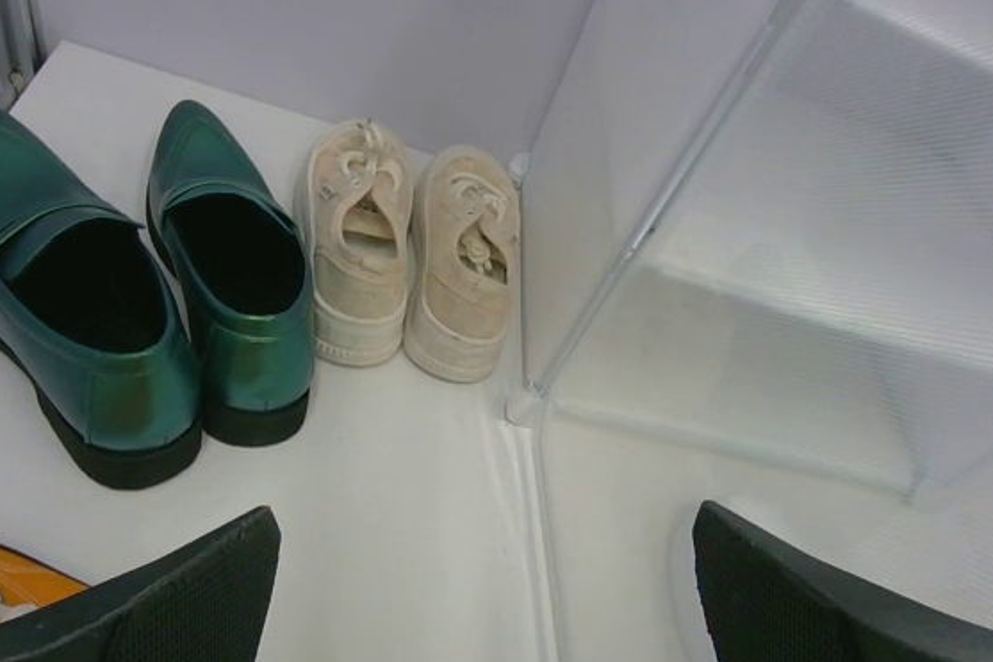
**I need the approach-axis distance from the fingertips to the white sneaker located at (357, 186). Measure in m.**
About 0.389 metres.

**By how much, and which way, is the white sneaker located at (357, 186) off to the side of the gripper (m)?**
Left: 0.094 metres.

**What direction, left or right, puts the gripper in line with the dark green shoe located at (52, 275)?**
Left.

**Distance of the dark green shoe located at (52, 275) from the lens (m)?**
About 0.408 metres.

